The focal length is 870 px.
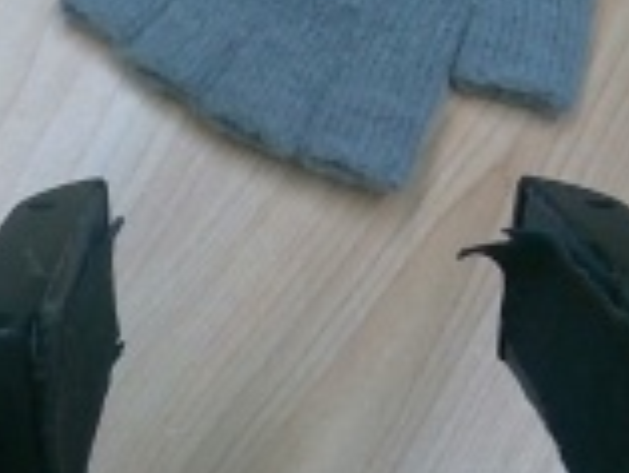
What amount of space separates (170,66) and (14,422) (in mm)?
132

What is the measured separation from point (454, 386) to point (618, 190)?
0.203 ft

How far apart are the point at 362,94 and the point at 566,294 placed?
11.6cm

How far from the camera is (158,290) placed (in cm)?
18.2

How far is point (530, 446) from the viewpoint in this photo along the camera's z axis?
178 millimetres

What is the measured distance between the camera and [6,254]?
8.9 cm

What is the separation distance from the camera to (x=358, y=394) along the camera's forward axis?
179 mm

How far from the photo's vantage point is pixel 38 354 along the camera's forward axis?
7.6cm

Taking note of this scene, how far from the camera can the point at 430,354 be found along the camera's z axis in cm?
18.4

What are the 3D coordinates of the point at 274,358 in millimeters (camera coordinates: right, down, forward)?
(-9, 25, 179)

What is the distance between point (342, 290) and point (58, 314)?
0.362ft

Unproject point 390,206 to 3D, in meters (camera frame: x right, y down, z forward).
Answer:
(0.017, -0.007, 0.196)

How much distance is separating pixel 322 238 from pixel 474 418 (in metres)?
0.05

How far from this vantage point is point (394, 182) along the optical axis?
192mm

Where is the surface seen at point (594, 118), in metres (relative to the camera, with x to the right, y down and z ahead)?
(0.065, -0.028, 0.210)

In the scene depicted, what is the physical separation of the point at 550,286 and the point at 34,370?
0.06 metres

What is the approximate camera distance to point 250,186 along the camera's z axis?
0.636ft

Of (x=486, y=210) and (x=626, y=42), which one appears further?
(x=626, y=42)

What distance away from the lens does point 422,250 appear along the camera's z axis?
19.2 centimetres
